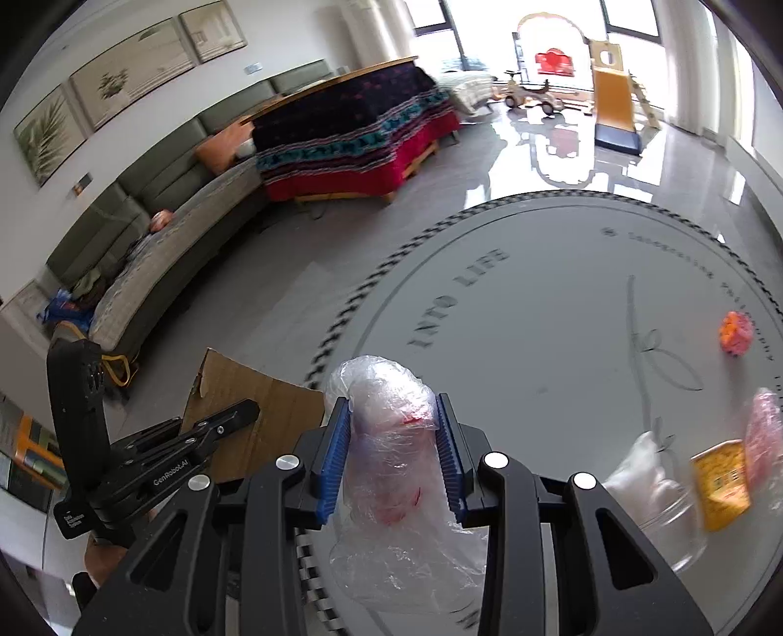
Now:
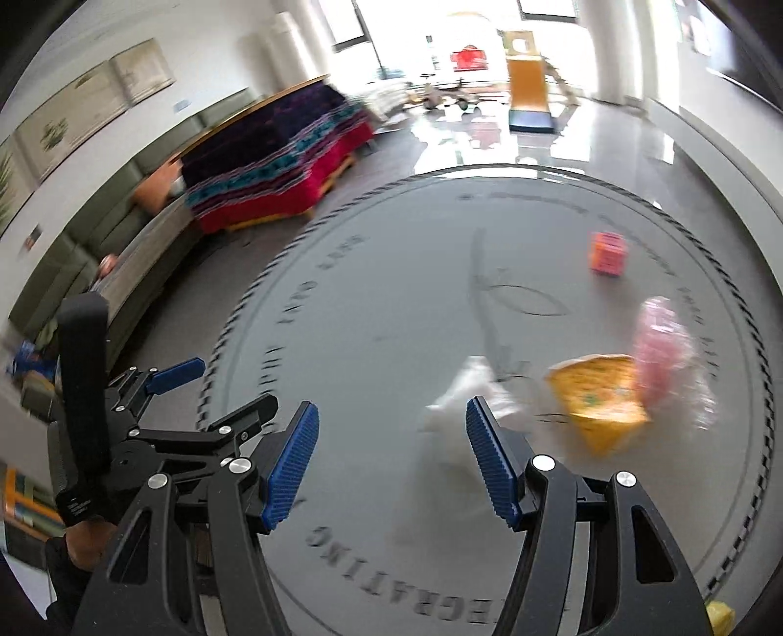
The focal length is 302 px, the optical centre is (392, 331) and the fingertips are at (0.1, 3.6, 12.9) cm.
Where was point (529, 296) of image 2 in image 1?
[675, 365]
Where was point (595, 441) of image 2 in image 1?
[714, 522]
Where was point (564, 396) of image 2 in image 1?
[704, 479]
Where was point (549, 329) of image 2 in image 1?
[691, 406]
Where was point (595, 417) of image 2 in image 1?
[720, 499]
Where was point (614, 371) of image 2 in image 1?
[733, 456]
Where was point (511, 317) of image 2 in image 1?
[662, 386]
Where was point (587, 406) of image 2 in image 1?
[716, 490]
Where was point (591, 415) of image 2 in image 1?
[717, 498]
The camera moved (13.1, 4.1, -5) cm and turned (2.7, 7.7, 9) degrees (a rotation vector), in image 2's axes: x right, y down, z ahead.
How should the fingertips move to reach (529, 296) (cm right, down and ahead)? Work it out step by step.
In image 1: (675, 365)
Lens distortion: too large to triangulate
Depth ≈ 30.5 cm
Right of the camera ≈ 15.1 cm
Down from the camera ≈ -3.9 cm
Offset = (right, down, depth) − fingertips = (15.1, -3.9, 30.5) − (0.1, 3.6, 12.9) = (15.0, -7.5, 17.6) cm
Between the fingers? no
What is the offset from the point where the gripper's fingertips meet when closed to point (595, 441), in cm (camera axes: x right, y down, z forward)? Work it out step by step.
In image 1: (714, 522)
Lens distortion: too large to triangulate
Depth ≈ 17.8 cm
Right of the camera ≈ 15.3 cm
Down from the camera ≈ 8.3 cm
Offset = (right, down, depth) − fingertips = (15.3, 8.3, 17.8) − (0.1, 3.6, 12.9) = (15.2, 4.7, 4.9) cm
Between the fingers? no
